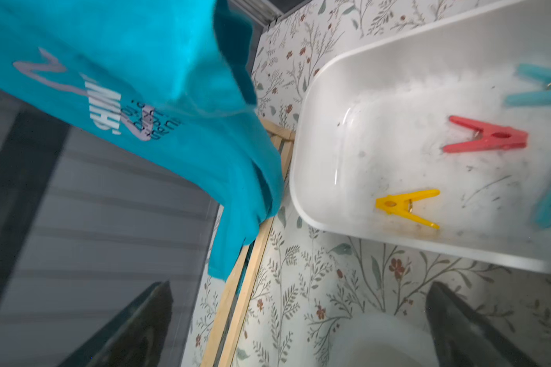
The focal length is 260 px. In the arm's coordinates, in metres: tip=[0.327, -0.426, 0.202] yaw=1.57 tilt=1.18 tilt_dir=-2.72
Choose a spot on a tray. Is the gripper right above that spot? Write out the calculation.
Tray: pixel (325, 83)
Spot straight below the gripper: (463, 303)
Gap right in the image ~ -0.051 m
Gap up in the image ~ 0.196 m
Image right, in the arm's axes = (cos(yaw), sin(yaw)) = (cos(1.57), sin(1.57)) = (0.001, 1.000)
Image up, in the arm's axes = (-sin(yaw), cos(yaw)) = (-1.000, 0.001)
Move = gap right * image right + gap up * image up = -0.051 * (0.001, 1.000) + 0.196 * (-1.000, 0.001) = (-0.196, -0.051) m
New position = tip + move = (0.327, -0.426) + (-0.196, -0.051) = (0.131, -0.477) m
Distance to move = sqrt((-0.196)**2 + (-0.051)**2) = 0.203 m
Lined up (within 0.02 m)? 0.203 >= 0.02, so no
